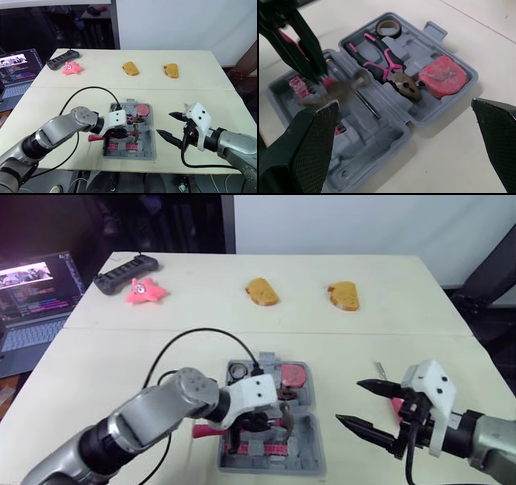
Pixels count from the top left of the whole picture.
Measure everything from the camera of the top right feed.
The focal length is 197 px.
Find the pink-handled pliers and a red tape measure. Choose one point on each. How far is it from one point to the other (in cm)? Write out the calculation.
Pink-handled pliers: pixel (377, 72), depth ≈ 29.1 cm
Red tape measure: pixel (444, 75), depth ≈ 26.9 cm
Difference across the image ≈ 9.3 cm
Depth difference = 29.1 - 26.9 = 2.2 cm
Straight-line distance = √(difference across the image² + depth difference²) = √(9.3² + 2.2²) = 9.6 cm
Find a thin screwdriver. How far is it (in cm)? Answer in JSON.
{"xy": [368, 102], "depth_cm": 26.8}
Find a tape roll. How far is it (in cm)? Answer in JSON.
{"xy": [389, 28], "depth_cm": 34.9}
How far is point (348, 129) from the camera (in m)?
0.25
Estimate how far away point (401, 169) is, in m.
0.23
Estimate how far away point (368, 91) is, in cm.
27.6
